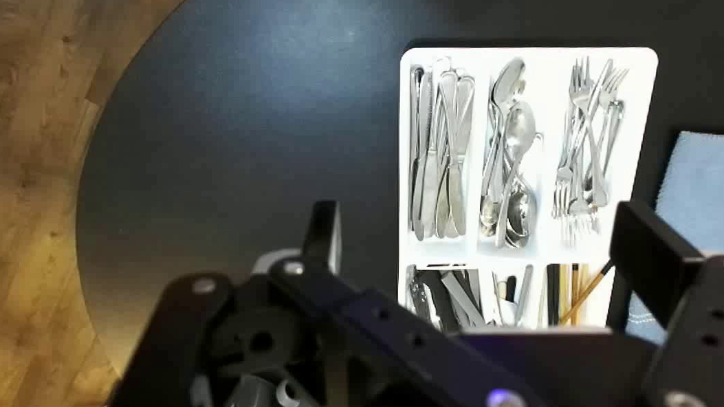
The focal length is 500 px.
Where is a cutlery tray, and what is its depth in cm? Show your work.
Position in the image: (548, 89)
Endpoints: (399, 186), (631, 188)
Size in the image = sqrt((631 - 399)**2 + (188 - 186)**2) = 232 px
Real size ~ 29.2 cm
Depth = focal length * real size / size in the image = 500 * 29.2 / 232 = 62.9 cm
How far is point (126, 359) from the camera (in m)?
0.775
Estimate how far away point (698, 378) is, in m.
0.074
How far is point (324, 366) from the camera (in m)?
0.101
